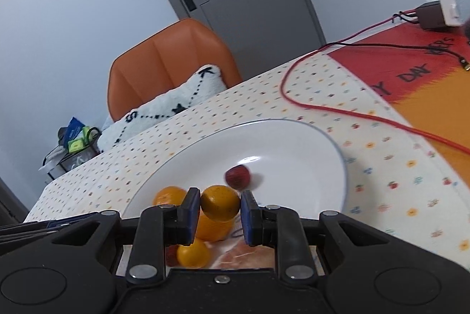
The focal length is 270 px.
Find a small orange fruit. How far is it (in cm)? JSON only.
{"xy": [219, 201], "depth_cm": 12.8}
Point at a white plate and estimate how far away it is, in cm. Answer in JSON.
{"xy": [296, 167], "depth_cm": 22.7}
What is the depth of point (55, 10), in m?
1.58
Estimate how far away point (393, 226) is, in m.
0.15
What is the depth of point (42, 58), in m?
1.75
